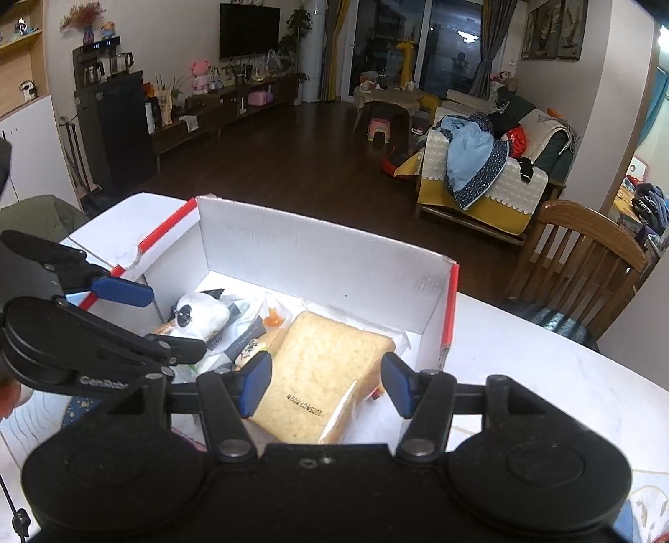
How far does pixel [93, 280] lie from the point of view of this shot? Approx. 164mm
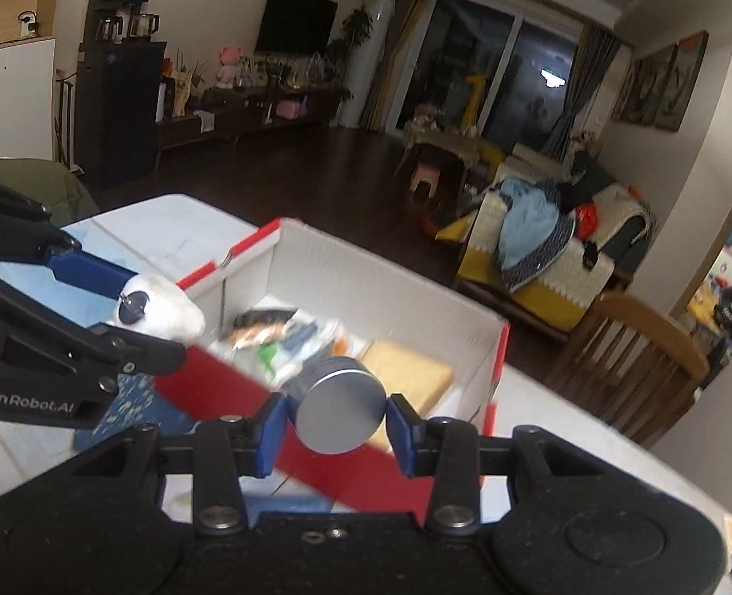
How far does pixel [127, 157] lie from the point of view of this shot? Approx. 2035mm
